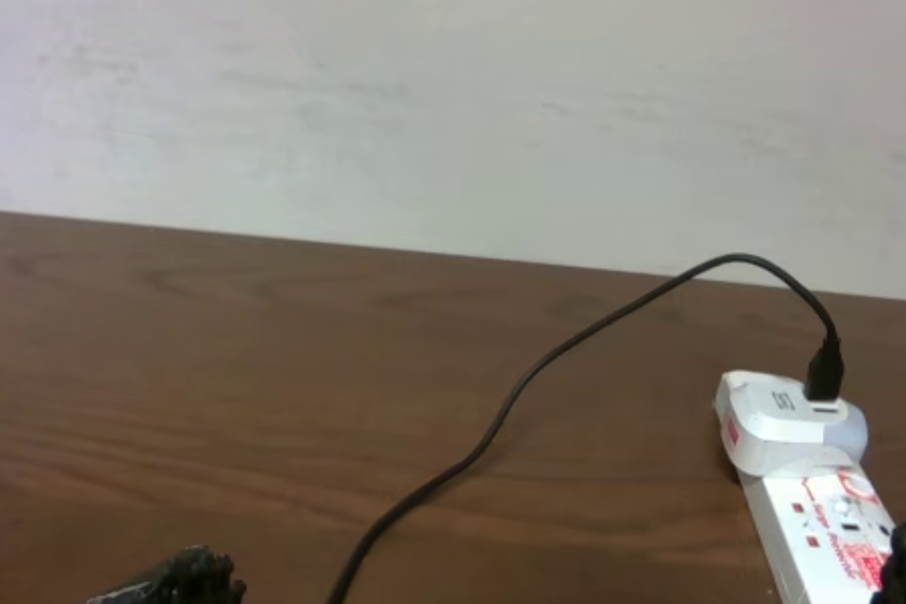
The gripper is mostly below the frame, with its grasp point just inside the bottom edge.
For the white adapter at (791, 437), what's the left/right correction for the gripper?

With respect to the gripper tips, the lateral displacement of the white adapter at (791, 437) is 0.126 m to the right.

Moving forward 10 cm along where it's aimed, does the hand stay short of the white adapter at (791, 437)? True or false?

true

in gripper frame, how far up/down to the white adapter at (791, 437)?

The gripper's vertical error to the white adapter at (791, 437), expressed in its own frame, is 0.100 m down.

